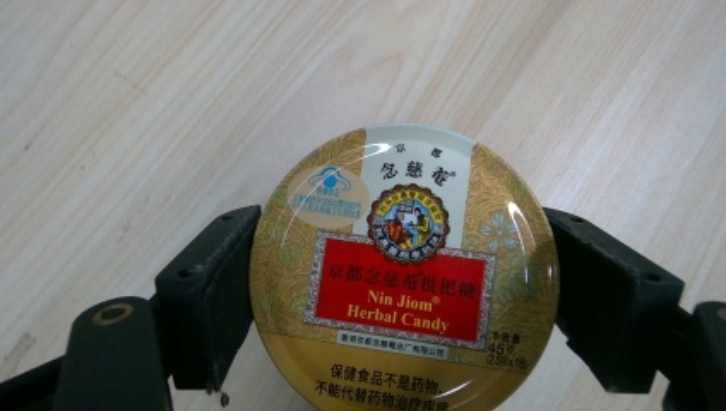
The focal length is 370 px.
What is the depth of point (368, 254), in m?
0.077
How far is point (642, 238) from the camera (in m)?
0.151
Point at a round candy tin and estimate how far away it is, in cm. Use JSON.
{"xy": [404, 286], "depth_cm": 7.6}
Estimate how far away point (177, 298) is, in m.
0.064
